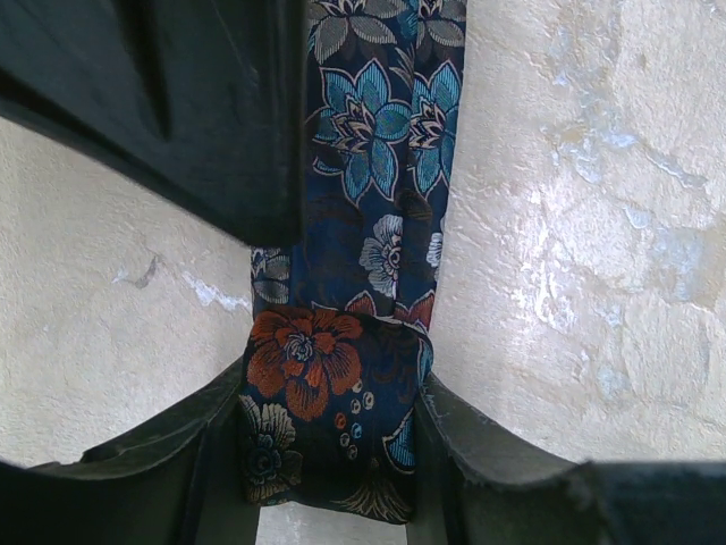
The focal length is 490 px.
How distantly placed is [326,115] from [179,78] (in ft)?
0.261

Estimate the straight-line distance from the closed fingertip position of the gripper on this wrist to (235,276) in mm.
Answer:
41

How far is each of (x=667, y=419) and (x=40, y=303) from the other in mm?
206

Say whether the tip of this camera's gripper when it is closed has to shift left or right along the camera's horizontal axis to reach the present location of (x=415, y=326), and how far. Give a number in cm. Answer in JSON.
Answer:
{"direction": "right", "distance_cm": 2.5}

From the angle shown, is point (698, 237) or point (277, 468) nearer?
point (277, 468)

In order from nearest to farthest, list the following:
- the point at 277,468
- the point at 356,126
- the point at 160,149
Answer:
the point at 160,149, the point at 277,468, the point at 356,126

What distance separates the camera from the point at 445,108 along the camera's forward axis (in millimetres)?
152

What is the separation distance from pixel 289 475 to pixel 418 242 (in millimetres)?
75

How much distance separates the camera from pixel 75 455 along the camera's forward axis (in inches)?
6.05

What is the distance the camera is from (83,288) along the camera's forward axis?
0.155 metres

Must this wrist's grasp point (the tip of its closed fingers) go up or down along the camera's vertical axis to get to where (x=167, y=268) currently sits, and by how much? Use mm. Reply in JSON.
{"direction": "up", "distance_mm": 26}

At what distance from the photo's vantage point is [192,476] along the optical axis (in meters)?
0.067

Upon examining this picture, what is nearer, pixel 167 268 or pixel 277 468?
pixel 277 468

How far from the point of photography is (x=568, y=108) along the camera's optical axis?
0.160m

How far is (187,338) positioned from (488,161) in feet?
0.368

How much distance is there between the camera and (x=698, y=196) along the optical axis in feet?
0.525

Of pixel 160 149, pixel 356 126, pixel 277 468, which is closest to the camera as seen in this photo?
pixel 160 149

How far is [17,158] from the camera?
156 mm

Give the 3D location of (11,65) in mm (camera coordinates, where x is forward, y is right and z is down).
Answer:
(66, -48, -28)

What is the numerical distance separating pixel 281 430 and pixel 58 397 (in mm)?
94

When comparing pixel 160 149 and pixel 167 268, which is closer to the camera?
pixel 160 149

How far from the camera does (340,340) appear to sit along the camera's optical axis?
113 millimetres

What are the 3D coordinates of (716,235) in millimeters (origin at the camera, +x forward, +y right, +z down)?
(160, 116, -12)

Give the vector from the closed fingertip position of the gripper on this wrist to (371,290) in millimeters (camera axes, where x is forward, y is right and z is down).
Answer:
(1, 11, -20)

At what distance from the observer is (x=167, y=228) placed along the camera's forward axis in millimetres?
156

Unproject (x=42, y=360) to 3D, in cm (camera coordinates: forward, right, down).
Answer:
(15.4, -10.2, 2.8)
